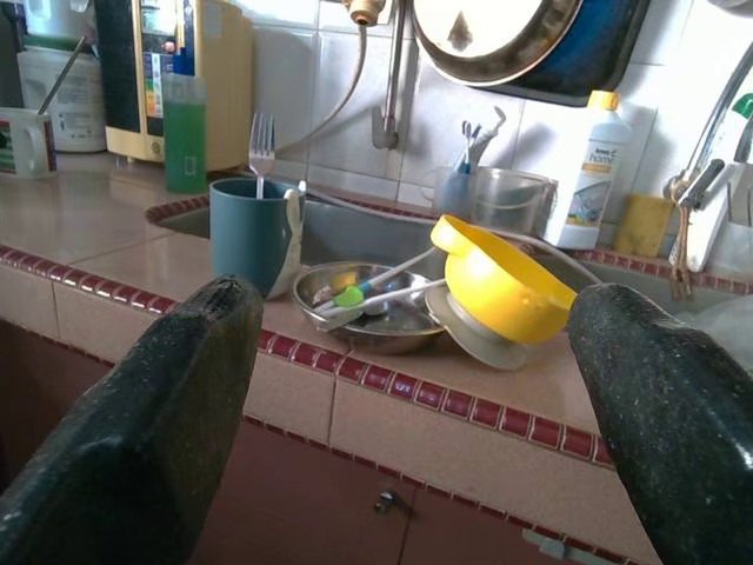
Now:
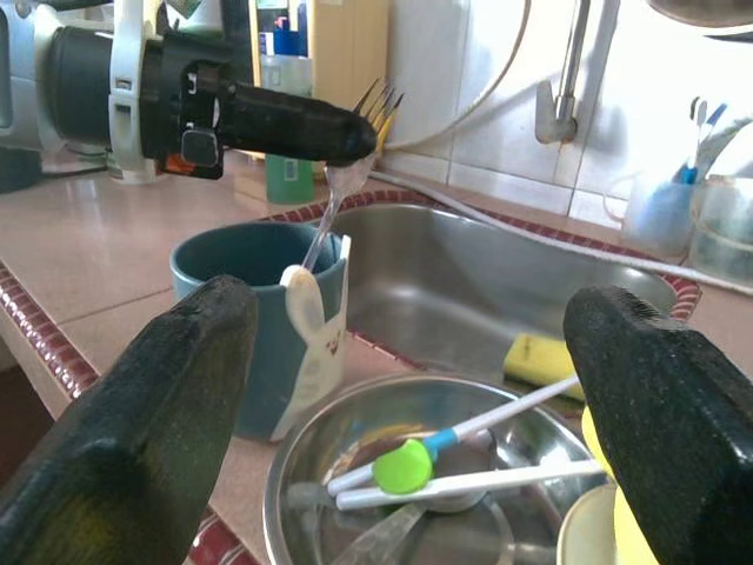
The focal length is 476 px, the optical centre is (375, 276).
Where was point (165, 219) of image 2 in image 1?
[86, 204]
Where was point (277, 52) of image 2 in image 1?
[176, 72]
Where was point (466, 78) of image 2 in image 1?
[317, 101]
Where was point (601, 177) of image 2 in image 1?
[416, 172]
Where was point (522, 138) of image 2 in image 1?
[362, 146]
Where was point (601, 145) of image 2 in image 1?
[414, 151]
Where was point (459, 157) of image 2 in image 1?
[314, 160]
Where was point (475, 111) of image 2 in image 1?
[326, 126]
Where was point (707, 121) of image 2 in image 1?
[472, 136]
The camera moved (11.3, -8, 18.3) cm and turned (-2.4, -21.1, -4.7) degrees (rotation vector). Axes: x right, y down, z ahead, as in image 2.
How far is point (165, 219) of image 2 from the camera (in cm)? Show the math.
Same point in image 1: (86, 204)
Lens distortion: small
Without the rotation = (86, 204) rotated by (2.4, 21.1, 4.7) degrees = (295, 180)
Parallax in x = 295 - 165 = 130 px
Pixels from centre = 295 - 375 = -80 px
Depth = (focal length * move right - pixels from centre * move ahead) / parallax = (476 * 11.3 - (-80) * 18.3) / 130 = (5378.8 - (-1464)) / 130 = 6842.8 / 130 = 52.6 cm
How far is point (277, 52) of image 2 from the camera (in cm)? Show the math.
Same point in image 1: (176, 72)
Lens distortion: small
Without the rotation = (176, 72) rotated by (2.4, 21.1, 4.7) degrees = (377, 56)
Parallax in x = 377 - 277 = 100 px
Pixels from centre = 377 - 375 = 2 px
Depth = (focal length * move right - pixels from centre * move ahead) / parallax = (476 * 11.3 - 2 * 18.3) / 100 = (5378.8 - 36.6) / 100 = 5342.2 / 100 = 53.4 cm
